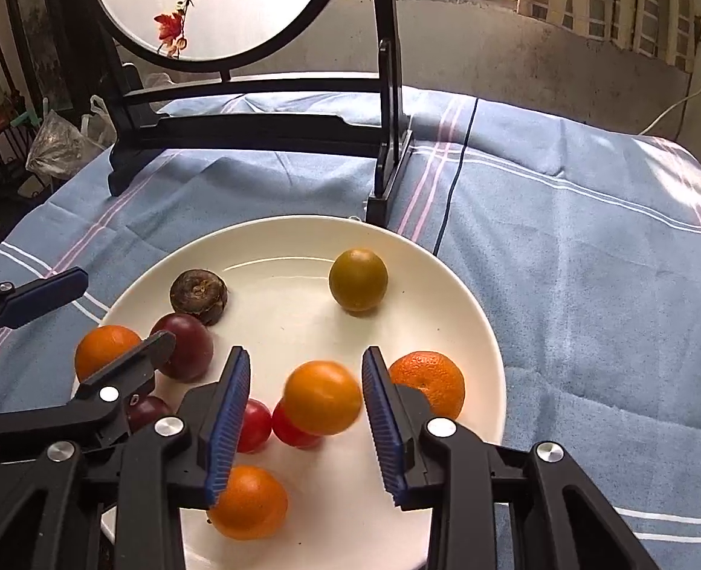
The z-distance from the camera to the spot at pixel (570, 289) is 25.5 cm.
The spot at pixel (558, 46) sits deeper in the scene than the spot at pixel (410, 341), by 44.4 cm.
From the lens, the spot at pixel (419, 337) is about 23.1 cm away.
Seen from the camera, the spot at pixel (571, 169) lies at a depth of 35.7 cm.
